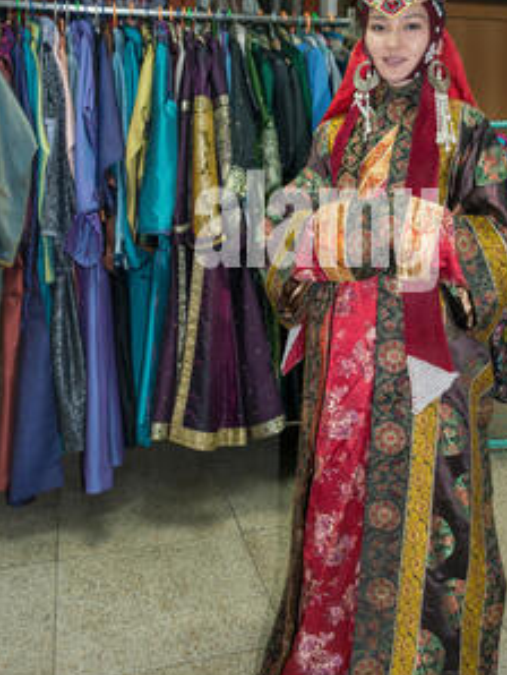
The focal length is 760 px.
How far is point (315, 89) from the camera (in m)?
2.426
